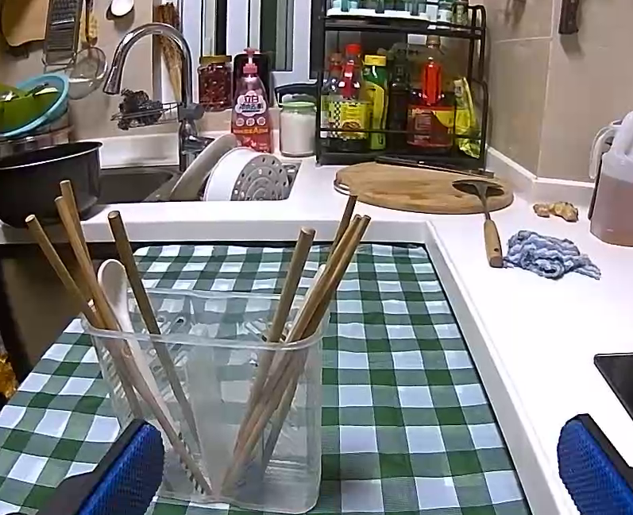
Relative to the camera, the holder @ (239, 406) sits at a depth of 293 millimeters.
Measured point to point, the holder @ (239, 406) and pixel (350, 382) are 197 millimeters apart.
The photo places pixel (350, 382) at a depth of 470 millimeters.
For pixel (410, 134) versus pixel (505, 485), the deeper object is pixel (410, 134).
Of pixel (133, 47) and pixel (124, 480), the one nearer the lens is pixel (124, 480).
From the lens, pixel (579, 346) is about 421 millimeters away.
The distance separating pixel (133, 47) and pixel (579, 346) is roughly 1297 millimeters.
